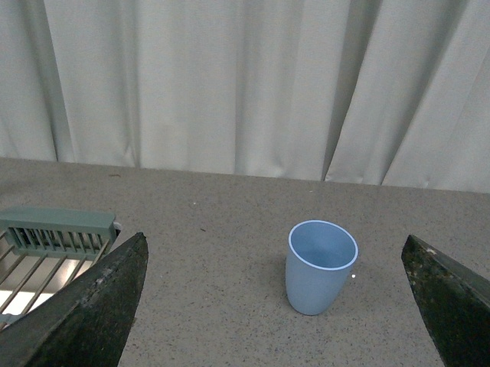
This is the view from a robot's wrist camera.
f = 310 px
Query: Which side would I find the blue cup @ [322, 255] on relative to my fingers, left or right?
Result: That's right.
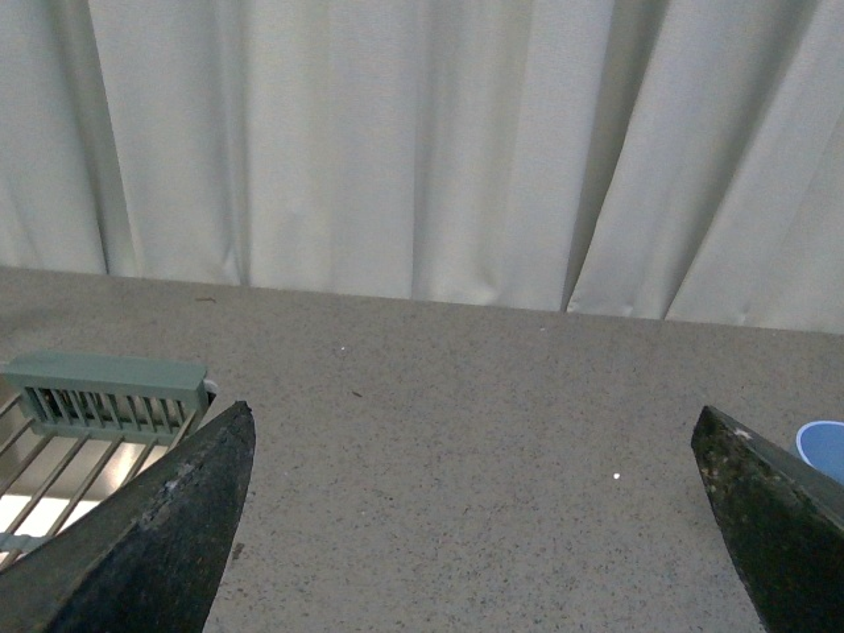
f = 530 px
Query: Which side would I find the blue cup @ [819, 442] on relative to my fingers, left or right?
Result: That's right.
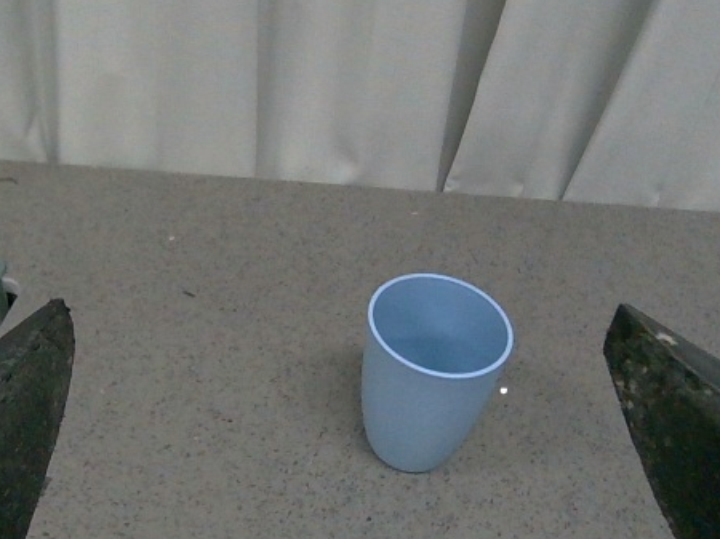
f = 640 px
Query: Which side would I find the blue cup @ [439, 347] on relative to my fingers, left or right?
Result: That's right.
